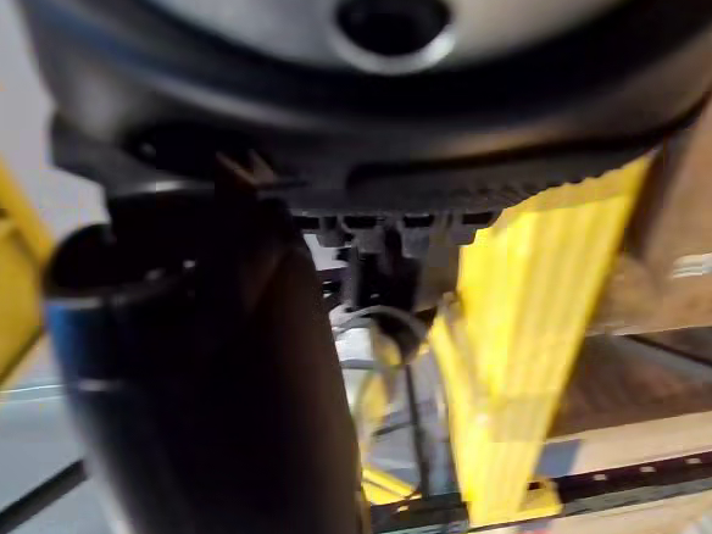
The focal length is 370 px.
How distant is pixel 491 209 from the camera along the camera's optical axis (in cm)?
7.5

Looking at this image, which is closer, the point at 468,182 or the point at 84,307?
the point at 84,307

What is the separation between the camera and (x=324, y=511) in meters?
0.06

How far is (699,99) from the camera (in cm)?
5.5

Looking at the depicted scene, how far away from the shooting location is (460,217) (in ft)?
0.34

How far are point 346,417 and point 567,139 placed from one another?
6.0 cm

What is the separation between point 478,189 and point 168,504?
2.52 inches

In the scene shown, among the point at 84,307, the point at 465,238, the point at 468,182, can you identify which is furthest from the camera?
the point at 465,238

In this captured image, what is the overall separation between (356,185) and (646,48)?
4.2 centimetres

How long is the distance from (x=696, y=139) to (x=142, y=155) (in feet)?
0.64

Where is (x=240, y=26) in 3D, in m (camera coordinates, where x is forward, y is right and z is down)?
(0.042, -0.013, -0.027)

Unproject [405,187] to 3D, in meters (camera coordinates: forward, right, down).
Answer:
(0.062, 0.008, -0.013)

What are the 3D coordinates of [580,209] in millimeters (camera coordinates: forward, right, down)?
(141, 87, -22)

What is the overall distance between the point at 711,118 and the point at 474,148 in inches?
6.01

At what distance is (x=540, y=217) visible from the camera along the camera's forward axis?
5.63 inches

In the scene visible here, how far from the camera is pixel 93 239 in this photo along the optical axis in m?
0.05

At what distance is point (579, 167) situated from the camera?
60 mm

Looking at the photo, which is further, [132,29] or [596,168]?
[596,168]

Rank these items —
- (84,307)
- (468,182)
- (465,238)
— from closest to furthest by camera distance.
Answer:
(84,307)
(468,182)
(465,238)

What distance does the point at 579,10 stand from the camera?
0.04 m

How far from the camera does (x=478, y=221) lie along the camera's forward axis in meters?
0.11

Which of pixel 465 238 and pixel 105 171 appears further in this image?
pixel 465 238
